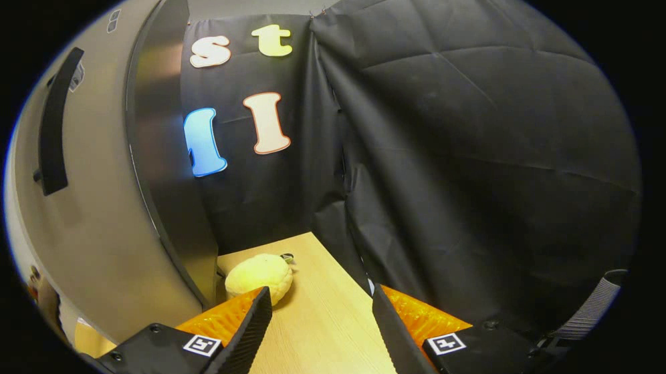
pixel of the pale yellow plush ball ... x=259, y=276
range the spot at x=399, y=216 to the spot at x=323, y=175 ... 41 cm.
measured depth of the spot at x=432, y=171 ... 64 cm.
